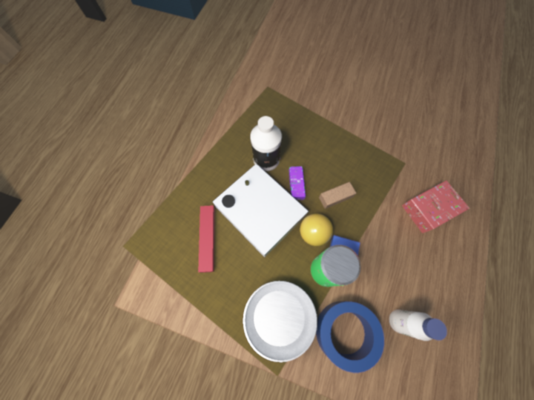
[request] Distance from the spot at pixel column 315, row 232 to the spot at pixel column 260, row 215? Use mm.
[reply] 118 millimetres
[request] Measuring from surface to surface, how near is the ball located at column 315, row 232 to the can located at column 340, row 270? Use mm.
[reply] 16 millimetres
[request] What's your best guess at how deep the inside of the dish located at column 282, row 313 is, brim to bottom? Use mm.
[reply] 37 millimetres
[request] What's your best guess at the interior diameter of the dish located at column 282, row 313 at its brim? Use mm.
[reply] 130 millimetres
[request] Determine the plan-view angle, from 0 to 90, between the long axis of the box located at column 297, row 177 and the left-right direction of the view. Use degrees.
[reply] 87°
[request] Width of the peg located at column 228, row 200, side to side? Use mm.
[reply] 29 millimetres
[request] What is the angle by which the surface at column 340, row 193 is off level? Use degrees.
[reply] 0°
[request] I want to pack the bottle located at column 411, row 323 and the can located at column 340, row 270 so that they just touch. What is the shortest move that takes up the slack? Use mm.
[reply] 114 millimetres
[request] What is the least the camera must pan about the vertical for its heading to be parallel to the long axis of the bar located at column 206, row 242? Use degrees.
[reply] 2°
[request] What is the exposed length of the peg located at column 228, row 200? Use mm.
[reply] 7 millimetres
